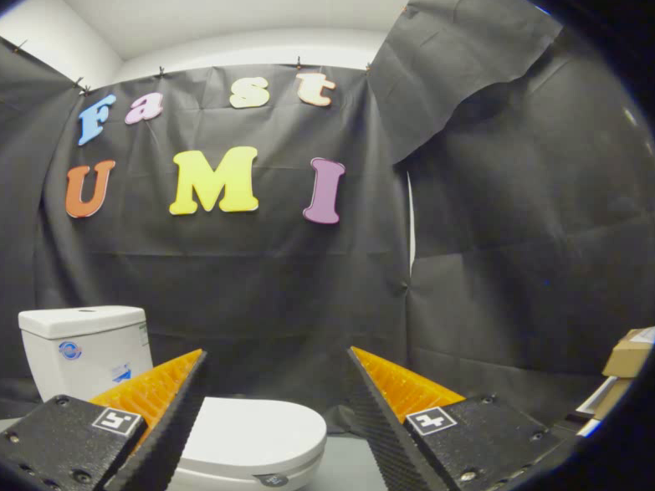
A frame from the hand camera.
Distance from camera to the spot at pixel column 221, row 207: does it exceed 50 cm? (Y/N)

Y

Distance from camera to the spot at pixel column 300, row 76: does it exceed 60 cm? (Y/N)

Y

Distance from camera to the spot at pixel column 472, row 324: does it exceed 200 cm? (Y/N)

N

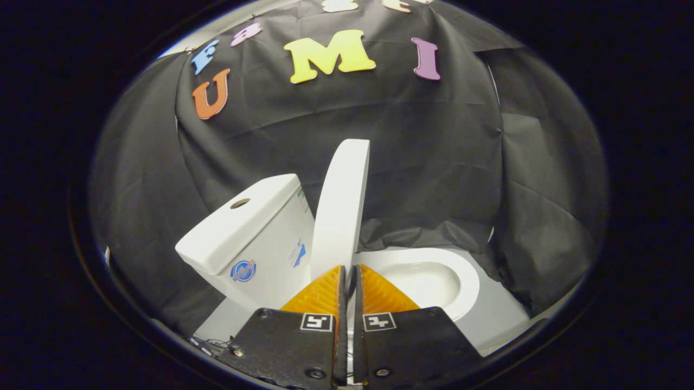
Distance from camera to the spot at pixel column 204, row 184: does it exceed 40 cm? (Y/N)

Y

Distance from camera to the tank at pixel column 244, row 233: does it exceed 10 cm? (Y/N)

Y

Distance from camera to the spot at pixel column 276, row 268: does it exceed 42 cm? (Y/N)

N

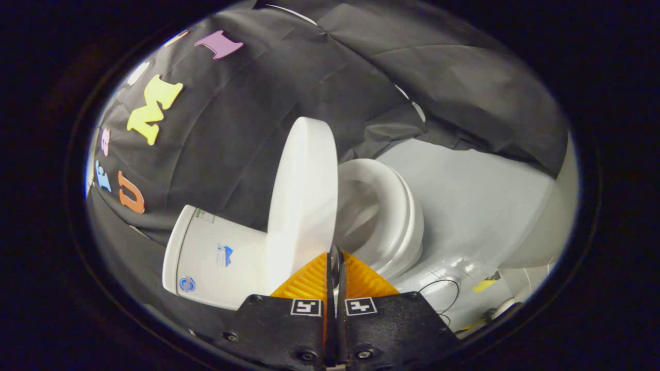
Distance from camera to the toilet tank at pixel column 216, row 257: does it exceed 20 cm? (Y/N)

Y

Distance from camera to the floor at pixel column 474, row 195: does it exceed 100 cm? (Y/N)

N

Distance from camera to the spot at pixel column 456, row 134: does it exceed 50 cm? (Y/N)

Y

